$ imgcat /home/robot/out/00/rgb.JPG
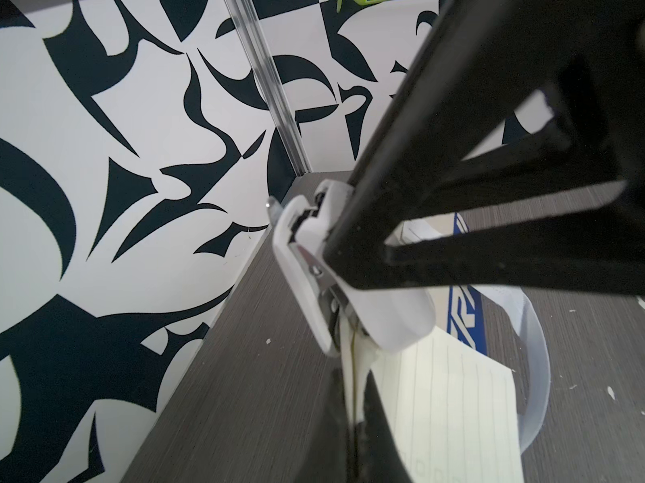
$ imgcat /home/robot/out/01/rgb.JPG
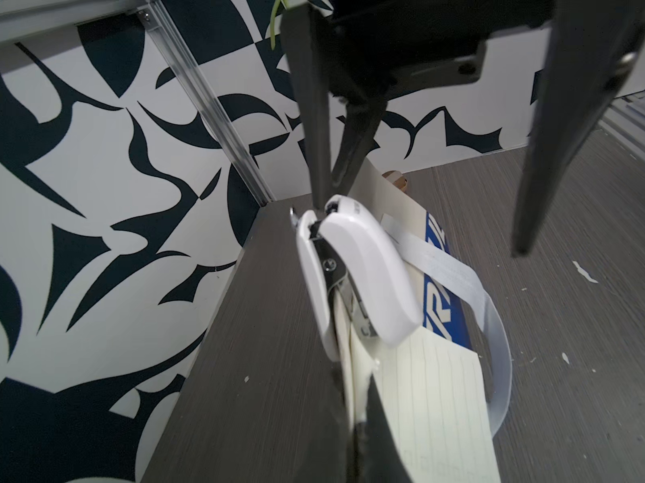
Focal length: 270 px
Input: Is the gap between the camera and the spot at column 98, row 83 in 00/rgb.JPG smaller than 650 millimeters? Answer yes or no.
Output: yes
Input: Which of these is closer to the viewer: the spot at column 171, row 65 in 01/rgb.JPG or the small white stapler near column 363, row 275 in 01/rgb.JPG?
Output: the small white stapler near column 363, row 275 in 01/rgb.JPG
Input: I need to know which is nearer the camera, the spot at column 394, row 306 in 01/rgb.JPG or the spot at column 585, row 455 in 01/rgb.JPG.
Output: It looks like the spot at column 394, row 306 in 01/rgb.JPG is nearer.
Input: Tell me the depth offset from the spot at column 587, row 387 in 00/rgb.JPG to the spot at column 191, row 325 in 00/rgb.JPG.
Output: 190 millimeters farther.
